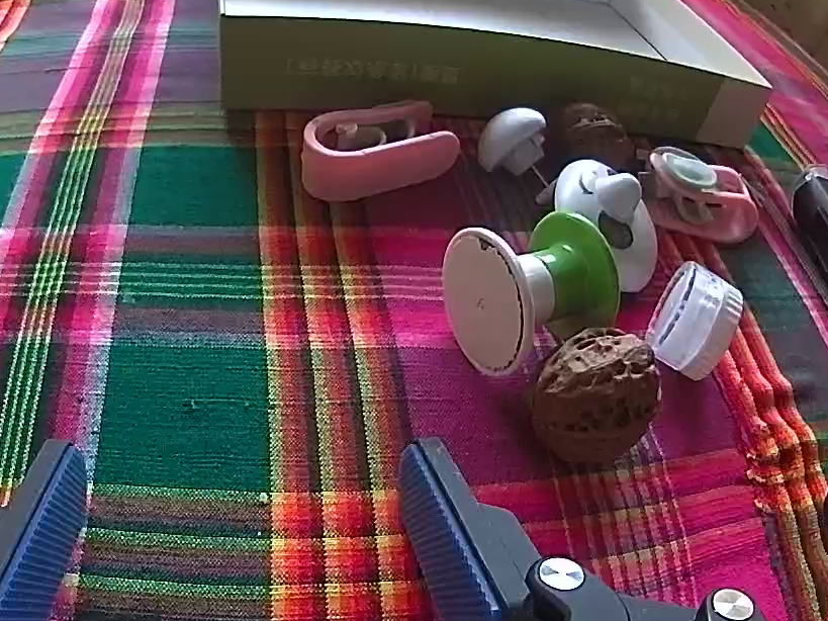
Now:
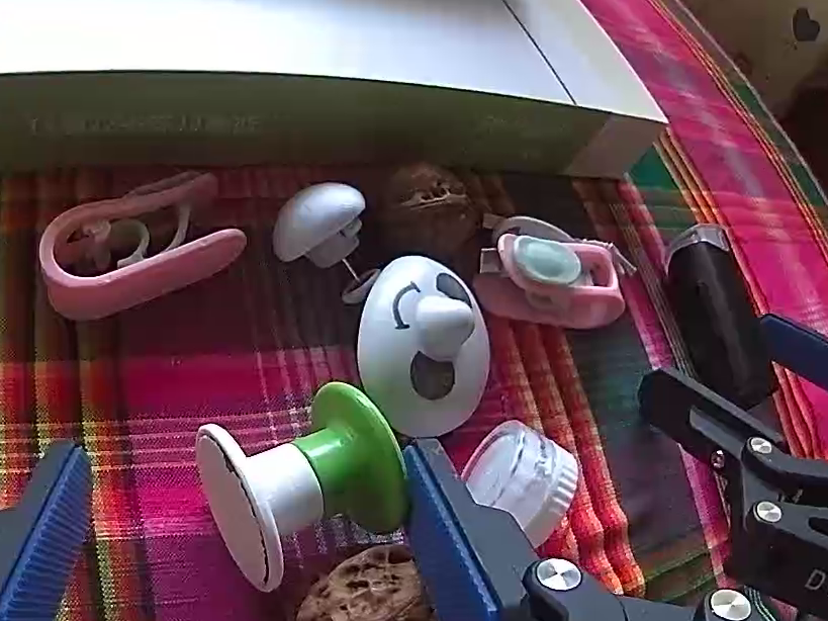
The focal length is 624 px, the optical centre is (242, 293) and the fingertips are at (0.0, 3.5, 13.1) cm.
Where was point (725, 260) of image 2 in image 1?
out of view
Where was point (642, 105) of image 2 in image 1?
[752, 81]
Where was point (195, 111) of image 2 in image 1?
[412, 60]
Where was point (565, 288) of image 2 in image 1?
[707, 193]
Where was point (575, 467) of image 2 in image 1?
[739, 313]
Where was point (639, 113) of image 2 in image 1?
[748, 79]
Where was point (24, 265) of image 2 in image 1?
[281, 165]
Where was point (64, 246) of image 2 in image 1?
[322, 136]
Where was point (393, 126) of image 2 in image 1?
[562, 88]
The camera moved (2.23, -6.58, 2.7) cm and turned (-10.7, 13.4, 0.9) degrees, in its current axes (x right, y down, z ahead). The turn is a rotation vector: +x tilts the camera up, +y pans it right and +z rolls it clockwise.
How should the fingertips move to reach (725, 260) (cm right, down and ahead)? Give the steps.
Match in image 1: out of view, so can't triangulate
Depth by eye ~ 17.0 cm
Right of the camera ~ 16.9 cm
Down from the camera ~ -1.1 cm
From the fingertips = (right, down, depth) - fingertips = (16.9, -1.1, 17.0) - (0.0, 3.5, 13.1) = (16.9, -4.6, 3.9) cm
Between the fingers? no
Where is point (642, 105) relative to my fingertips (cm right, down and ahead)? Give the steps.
Match in image 1: (752, 81)
Lens distortion: too large to triangulate
Depth by eye ~ 19.7 cm
Right of the camera ~ 15.4 cm
Down from the camera ~ -7.2 cm
From the fingertips = (right, down, depth) - fingertips = (15.4, -7.2, 19.7) - (0.0, 3.5, 13.1) = (15.4, -10.7, 6.6) cm
Between the fingers? no
